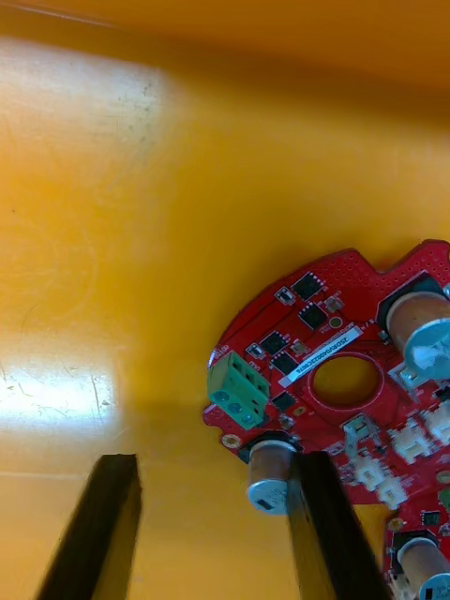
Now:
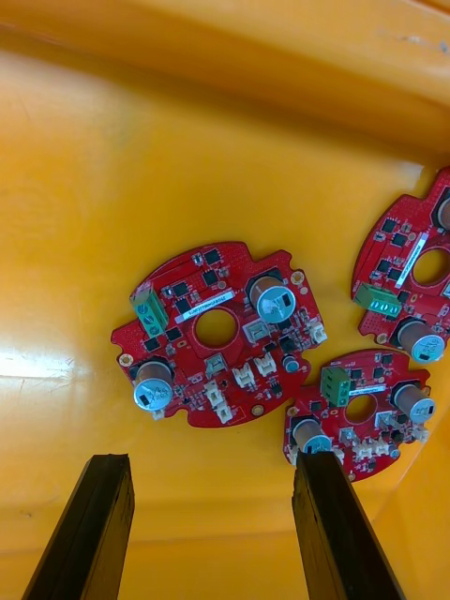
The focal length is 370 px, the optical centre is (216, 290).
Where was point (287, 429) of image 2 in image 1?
[388, 549]
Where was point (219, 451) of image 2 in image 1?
[289, 566]
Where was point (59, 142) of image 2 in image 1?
[55, 159]
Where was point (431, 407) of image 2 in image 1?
out of view
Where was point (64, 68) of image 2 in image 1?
[55, 49]
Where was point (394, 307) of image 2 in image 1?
out of view
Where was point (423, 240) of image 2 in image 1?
out of view
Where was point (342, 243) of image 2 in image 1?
out of view
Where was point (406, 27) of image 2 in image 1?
out of view
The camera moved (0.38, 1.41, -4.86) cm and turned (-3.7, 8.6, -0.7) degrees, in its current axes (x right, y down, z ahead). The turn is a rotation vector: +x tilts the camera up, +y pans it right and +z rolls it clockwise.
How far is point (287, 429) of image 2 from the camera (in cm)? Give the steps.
Same point in image 1: (388, 549)
Lens distortion: small
Without the rotation = (388, 549) rotated by (3.7, -8.6, 0.7) degrees = (316, 504)
Disparity in y = 504 − 429 = 75 px
Pixels from centre = 504 − 290 = 214 px
Depth = (focal length × move down − pixels from centre × move ahead) ÷ disparity = (370 × 1.41 − 214 × (-4.86)) ÷ 75 = (521.7 − (-1040.04)) ÷ 75 = 1561.74 ÷ 75 = 20.8 cm
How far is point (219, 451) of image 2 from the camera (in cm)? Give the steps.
Same point in image 1: (289, 566)
Lens distortion: small
Without the rotation = (289, 566) rotated by (3.7, -8.6, 0.7) degrees = (228, 527)
Disparity in y = 527 − 451 = 76 px
Pixels from centre = 527 − 290 = 237 px
Depth = (focal length × move down − pixels from centre × move ahead) ÷ disparity = (370 × 1.41 − 237 × (-4.86)) ÷ 76 = (521.7 − (-1151.82)) ÷ 76 = 1673.52 ÷ 76 = 22.0 cm
